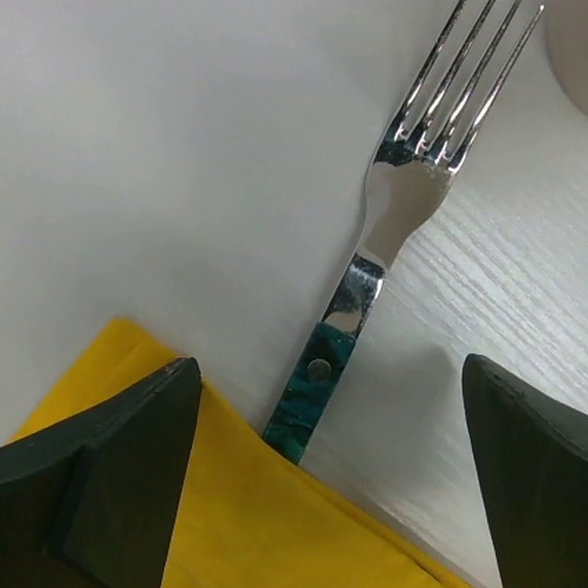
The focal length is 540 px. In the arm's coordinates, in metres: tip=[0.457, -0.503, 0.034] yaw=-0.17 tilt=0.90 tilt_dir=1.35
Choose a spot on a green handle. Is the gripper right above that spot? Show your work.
Green handle: pixel (308, 391)
Spot straight below the gripper: (329, 371)
Offset right in the picture ≈ -0.005 m
Offset up in the picture ≈ -0.005 m
Picture right, in the arm's axes = (cos(yaw), sin(yaw)) = (cos(-0.17), sin(-0.17)) = (0.986, -0.169)
Picture up, in the arm's axes = (-sin(yaw), cos(yaw)) = (0.169, 0.986)
Move = offset right × picture right + offset up × picture up = -0.005 × (0.986, -0.169) + (-0.005) × (0.169, 0.986) = (-0.006, -0.004) m
New position = tip + move = (0.457, -0.503) + (-0.006, -0.004) = (0.451, -0.507) m
Length of the move = √((-0.006)² + (-0.004)²) = 0.007 m
Lined up (within 0.02 m)? 0.007 < 0.02, so yes
